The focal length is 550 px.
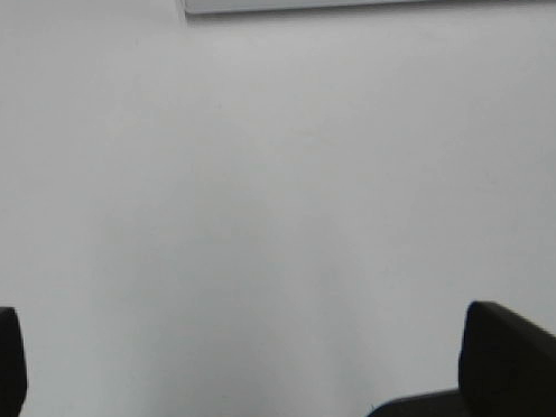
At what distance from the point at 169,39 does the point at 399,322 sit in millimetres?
275

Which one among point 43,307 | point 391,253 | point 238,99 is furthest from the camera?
point 238,99

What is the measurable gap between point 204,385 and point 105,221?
0.125 metres

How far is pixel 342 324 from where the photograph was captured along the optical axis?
0.346 m

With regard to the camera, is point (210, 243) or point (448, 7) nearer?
point (210, 243)

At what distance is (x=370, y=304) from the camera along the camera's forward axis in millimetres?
354

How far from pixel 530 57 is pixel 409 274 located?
224 mm

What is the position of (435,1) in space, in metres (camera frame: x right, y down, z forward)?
(0.134, -0.176, 0.482)

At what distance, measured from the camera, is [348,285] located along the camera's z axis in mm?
358

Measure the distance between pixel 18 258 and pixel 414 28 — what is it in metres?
0.351

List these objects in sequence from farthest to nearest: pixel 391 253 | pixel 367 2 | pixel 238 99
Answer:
pixel 367 2
pixel 238 99
pixel 391 253

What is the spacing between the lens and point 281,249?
0.365m

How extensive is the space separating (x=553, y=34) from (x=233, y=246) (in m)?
0.328

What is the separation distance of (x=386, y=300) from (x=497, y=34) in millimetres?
258

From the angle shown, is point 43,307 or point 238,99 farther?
point 238,99

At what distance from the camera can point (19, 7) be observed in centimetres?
43.8

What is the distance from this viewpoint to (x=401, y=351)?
13.50 inches

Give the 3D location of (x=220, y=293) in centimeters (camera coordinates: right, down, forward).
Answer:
(-3.6, 5.3, 34.7)

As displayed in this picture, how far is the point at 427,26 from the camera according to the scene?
467 millimetres

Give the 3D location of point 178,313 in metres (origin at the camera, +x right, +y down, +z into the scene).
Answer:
(-0.061, 0.065, 0.339)

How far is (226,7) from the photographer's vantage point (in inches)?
16.98

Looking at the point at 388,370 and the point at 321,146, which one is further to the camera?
the point at 321,146

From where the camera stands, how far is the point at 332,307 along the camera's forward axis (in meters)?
0.351
